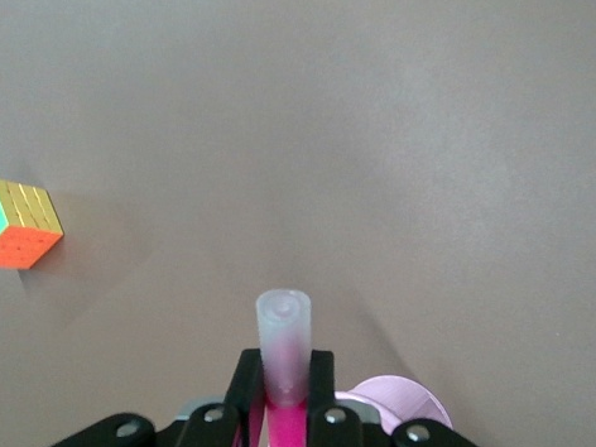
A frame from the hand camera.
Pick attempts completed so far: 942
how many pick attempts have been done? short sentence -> 942 pick attempts have been completed.
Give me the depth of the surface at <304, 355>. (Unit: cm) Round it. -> ~15 cm.
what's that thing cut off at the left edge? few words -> A puzzle cube, Rubik's style
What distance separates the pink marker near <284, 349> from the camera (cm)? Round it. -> ~14 cm.
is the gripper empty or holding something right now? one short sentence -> It's holding a tube-shaped object with a translucent top.
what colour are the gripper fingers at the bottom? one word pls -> Black
